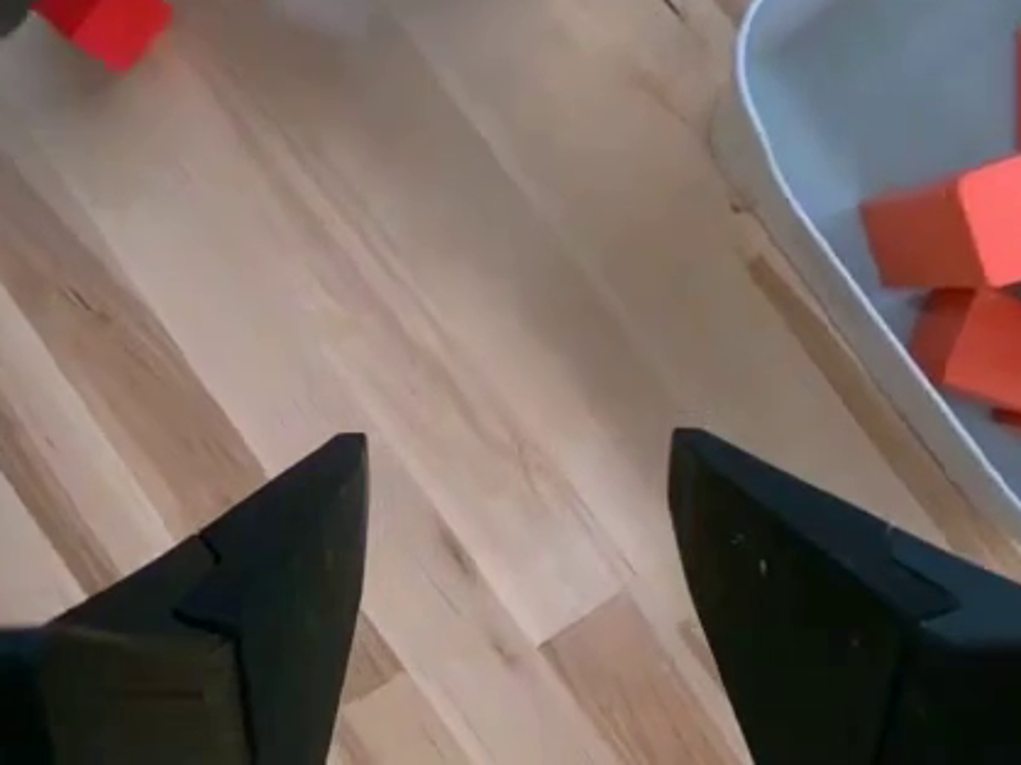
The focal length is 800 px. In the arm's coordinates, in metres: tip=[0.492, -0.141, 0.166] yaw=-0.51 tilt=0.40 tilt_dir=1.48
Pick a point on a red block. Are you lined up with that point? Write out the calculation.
Red block: pixel (1000, 226)
Going straight down, the gripper lands at: (561, 383)
Offset right in the image ≈ 0.110 m
Offset up in the image ≈ 0.045 m
Image right, in the arm's axes = (cos(yaw), sin(yaw)) = (cos(-0.51), sin(-0.51)) = (0.873, -0.488)
Image up, in the arm's axes = (-sin(yaw), cos(yaw)) = (0.488, 0.873)
Move = offset right × image right + offset up × image up = 0.110 × (0.873, -0.488) + 0.045 × (0.488, 0.873) = (0.118, -0.014) m
New position = tip + move = (0.492, -0.141) + (0.118, -0.014) = (0.610, -0.155) m
Distance to move = √(0.118² + (-0.014)²) = 0.119 m
Lined up (within 0.02 m)? 0.119 ≥ 0.02, so no
